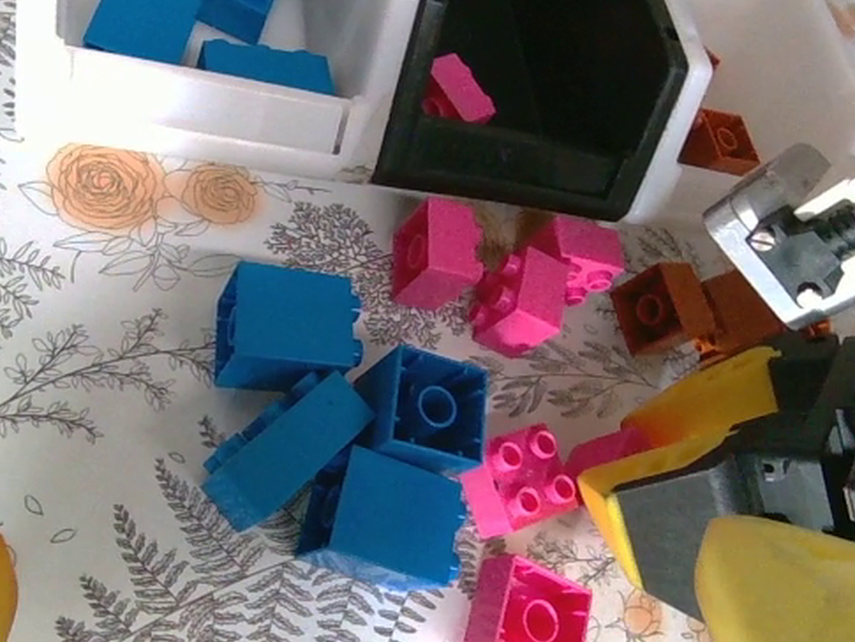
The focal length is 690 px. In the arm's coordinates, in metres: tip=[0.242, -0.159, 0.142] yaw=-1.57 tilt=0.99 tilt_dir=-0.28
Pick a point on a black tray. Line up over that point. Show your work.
Black tray: at (547, 78)
Going straight down, the gripper lands at: (183, 614)
Gap right in the image: about 0.151 m
Gap up in the image: about 0.243 m
Image right, in the arm's axes = (cos(yaw), sin(yaw)) = (cos(-1.57), sin(-1.57)) = (0.001, -1.000)
Image up, in the arm's axes = (-sin(yaw), cos(yaw)) = (1.000, 0.001)
Move = gap right * image right + gap up * image up = 0.151 * (0.001, -1.000) + 0.243 * (1.000, 0.001) = (0.243, -0.151) m
New position = tip + move = (0.242, -0.159) + (0.243, -0.151) = (0.485, -0.310) m
Distance to move = sqrt(0.243^2 + (-0.151)^2) = 0.286 m
Already lined up (within 0.02 m)? 0.286 >= 0.02, so no
